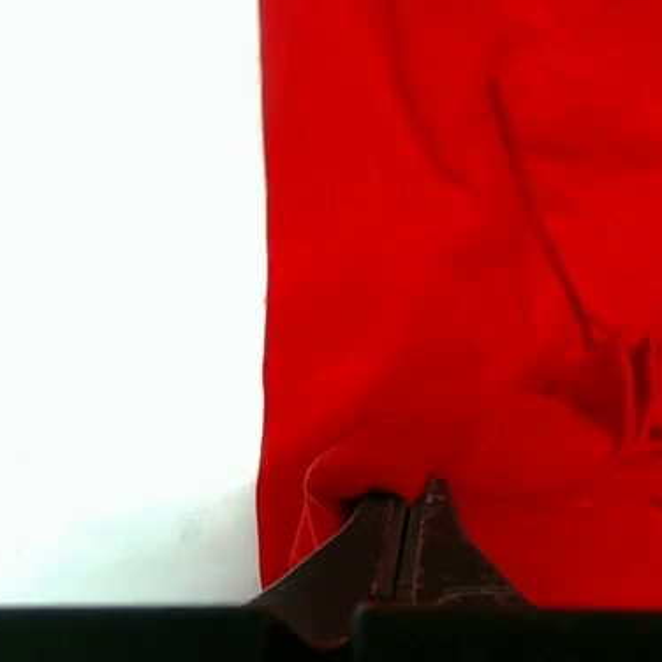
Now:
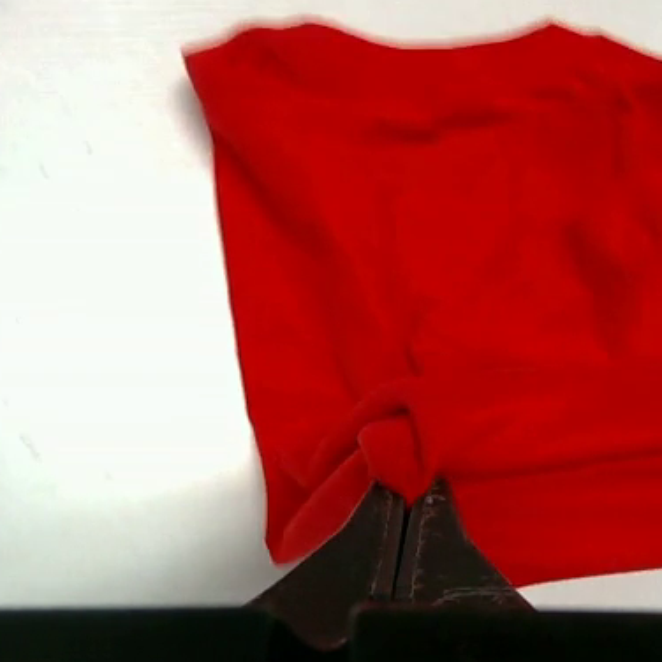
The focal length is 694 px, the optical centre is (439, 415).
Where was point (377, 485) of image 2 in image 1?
on the gripper
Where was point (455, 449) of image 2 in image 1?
moved
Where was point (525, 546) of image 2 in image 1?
moved
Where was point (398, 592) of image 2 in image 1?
on the gripper
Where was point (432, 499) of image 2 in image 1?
on the gripper
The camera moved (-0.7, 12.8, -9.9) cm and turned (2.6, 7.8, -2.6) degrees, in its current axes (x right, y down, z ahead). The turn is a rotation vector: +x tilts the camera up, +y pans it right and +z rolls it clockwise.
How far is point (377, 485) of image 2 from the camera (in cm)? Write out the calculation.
In image 1: it moves with the camera, so can't triangulate
Depth: about 13.6 cm
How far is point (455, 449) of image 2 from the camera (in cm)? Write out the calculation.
In image 1: it moved, so can't triangulate
Depth: about 15.2 cm
